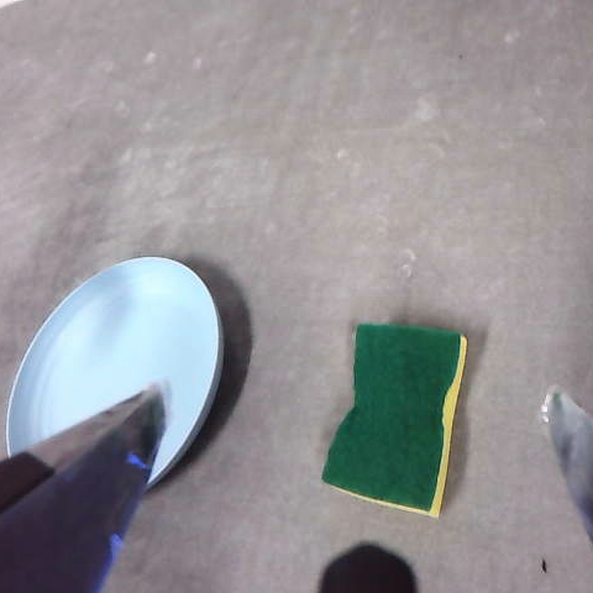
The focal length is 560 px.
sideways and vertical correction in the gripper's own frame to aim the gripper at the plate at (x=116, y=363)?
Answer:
19.6 cm left, then 14.4 cm down
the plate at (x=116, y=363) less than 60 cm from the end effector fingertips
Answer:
Yes
